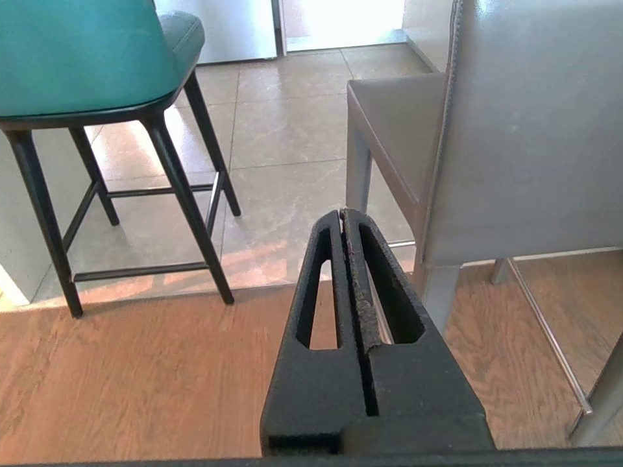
Please estimate how far the spot at (260, 65) lies from the spot at (355, 62). In feet, please. Tell me briefly. Answer: Looks like 1.8 ft.
Does the spot at (556, 309) appear closer to the camera than the spot at (355, 62) in this picture? Reply YES or NO. Answer: YES.
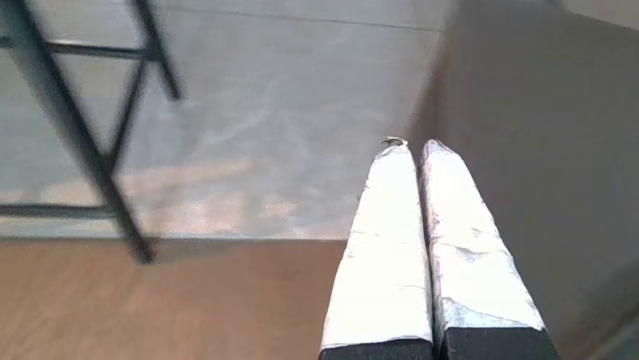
Please estimate how far the spot at (432, 19) lies from the spot at (347, 126). In feet, please. Tell me briefly. Answer: Looks like 1.5 ft.
Does the spot at (343, 166) appear closer to the camera than the spot at (432, 19) in this picture? Reply YES or NO. Answer: YES.
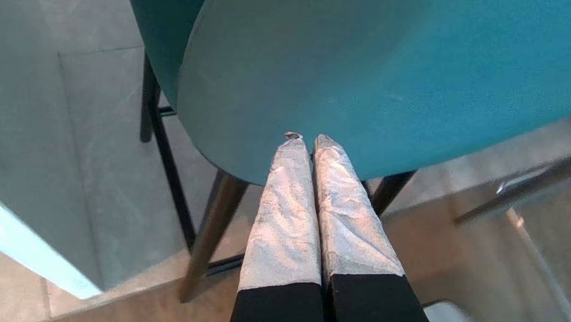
Please estimate how far the spot at (222, 92) lies from the spot at (407, 249). In feet, please. Tell me briefly. Answer: Looks like 2.8 ft.
Does the spot at (148, 145) appear closer to the camera than the spot at (243, 140) in this picture? Reply YES or NO. Answer: NO.
